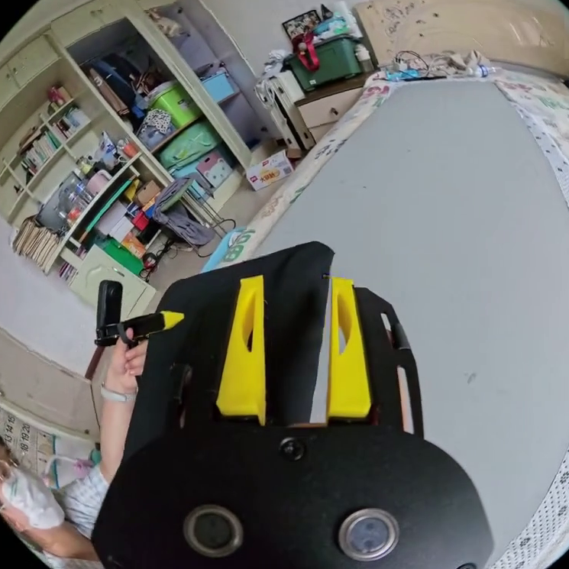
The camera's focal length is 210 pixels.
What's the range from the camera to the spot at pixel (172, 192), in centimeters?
134 centimeters.

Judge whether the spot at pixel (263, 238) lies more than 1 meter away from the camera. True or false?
False.

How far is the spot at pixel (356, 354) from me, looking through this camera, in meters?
0.07 meters.

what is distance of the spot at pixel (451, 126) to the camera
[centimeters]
40 centimeters.

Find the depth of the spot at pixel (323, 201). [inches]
18 inches.

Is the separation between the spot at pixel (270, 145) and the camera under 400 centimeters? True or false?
True.

